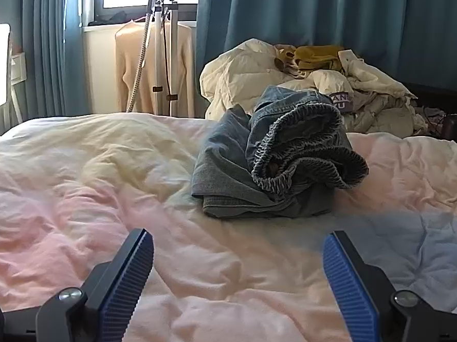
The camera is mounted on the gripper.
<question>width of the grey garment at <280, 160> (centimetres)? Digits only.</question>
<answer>21.2</answer>
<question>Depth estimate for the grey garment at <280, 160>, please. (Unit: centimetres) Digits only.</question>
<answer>41.0</answer>
